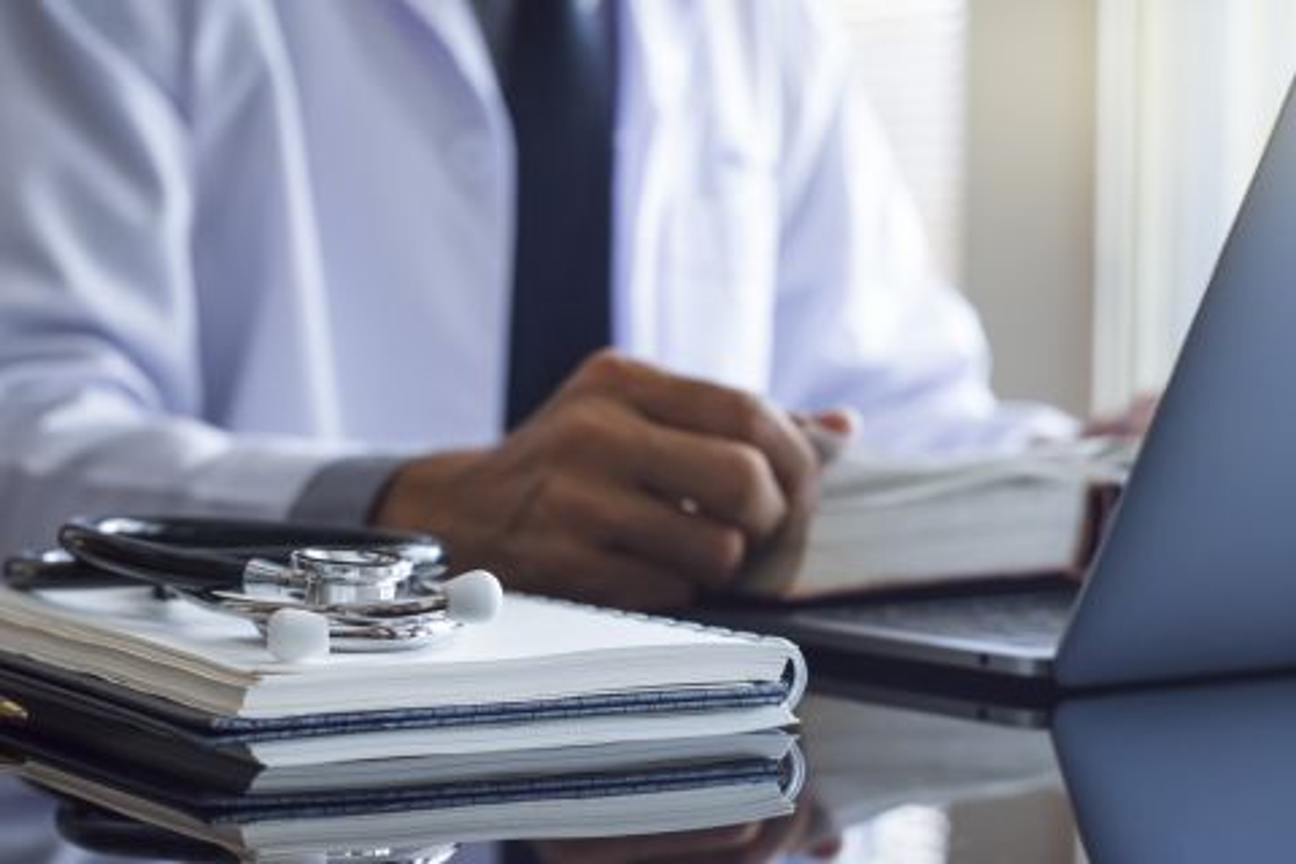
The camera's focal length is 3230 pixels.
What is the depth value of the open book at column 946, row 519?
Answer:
roughly 1025 millimetres
